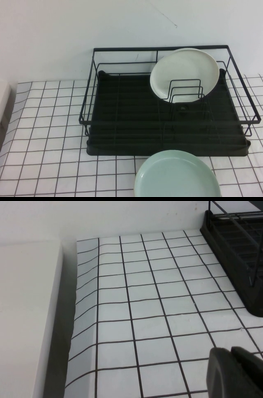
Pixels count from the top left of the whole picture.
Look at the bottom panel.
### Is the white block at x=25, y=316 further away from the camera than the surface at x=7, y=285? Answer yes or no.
no

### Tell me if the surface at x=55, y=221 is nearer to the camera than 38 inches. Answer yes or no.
yes

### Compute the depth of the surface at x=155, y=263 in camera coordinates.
17.8 inches

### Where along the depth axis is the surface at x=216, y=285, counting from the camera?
15.4 inches

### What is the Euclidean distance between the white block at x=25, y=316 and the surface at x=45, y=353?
3.1 inches

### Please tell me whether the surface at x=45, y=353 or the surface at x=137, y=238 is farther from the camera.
the surface at x=137, y=238

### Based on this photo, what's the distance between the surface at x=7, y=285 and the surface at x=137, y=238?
10.7 inches

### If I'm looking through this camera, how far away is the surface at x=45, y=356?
13.3 inches

